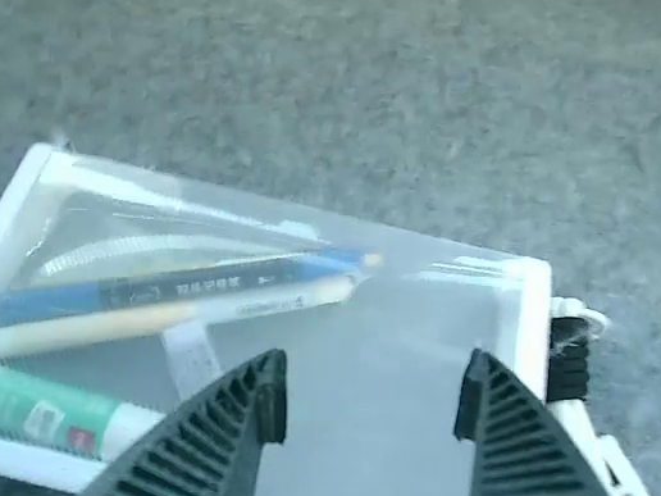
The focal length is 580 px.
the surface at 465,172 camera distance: 11 inches.
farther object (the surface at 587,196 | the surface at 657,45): The surface at 657,45.
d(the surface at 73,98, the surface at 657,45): 12 inches.
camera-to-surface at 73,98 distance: 11 inches.
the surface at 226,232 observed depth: 10 inches.
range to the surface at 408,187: 11 inches.
